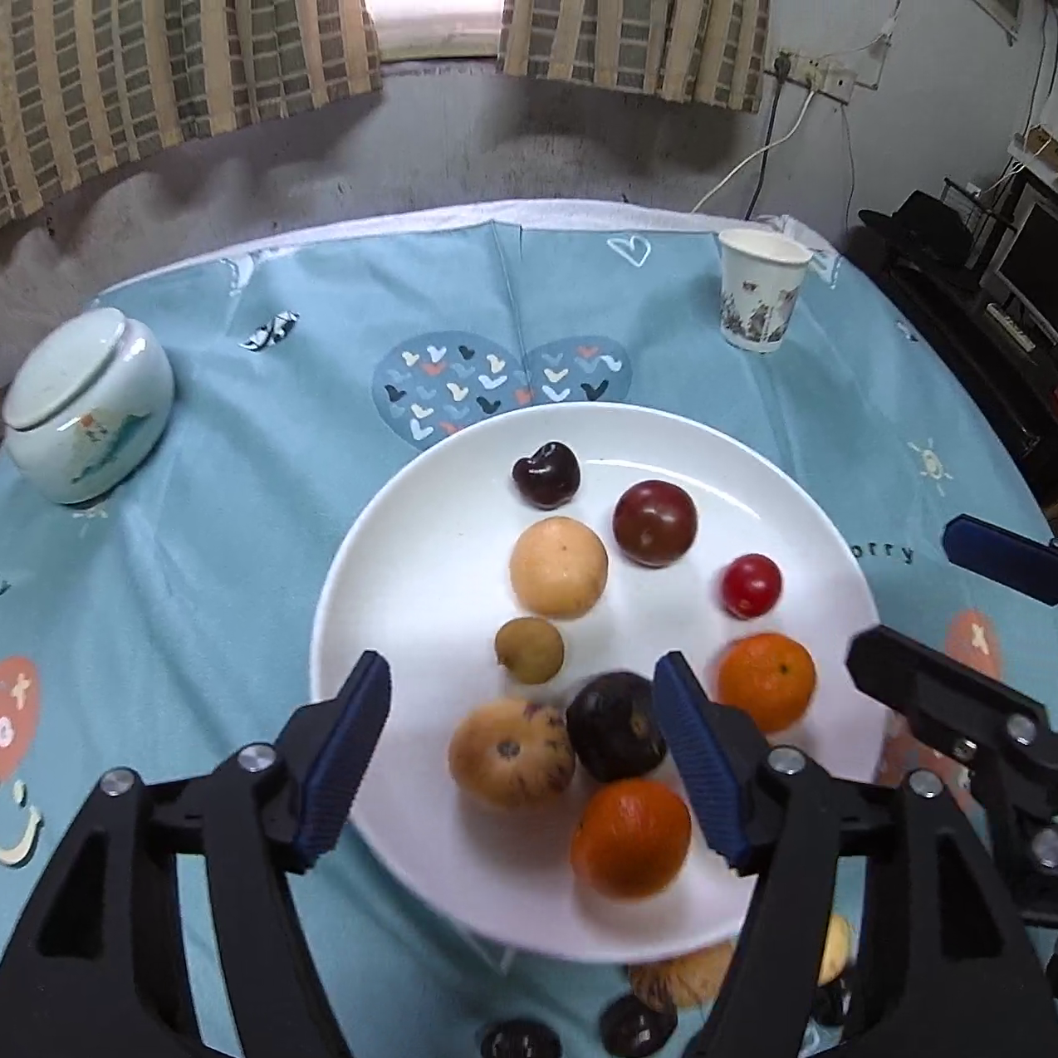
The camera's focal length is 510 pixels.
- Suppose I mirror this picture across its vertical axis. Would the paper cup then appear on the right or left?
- Left
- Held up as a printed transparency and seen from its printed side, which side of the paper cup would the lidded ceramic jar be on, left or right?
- Left
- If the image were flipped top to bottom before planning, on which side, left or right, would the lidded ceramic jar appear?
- Left
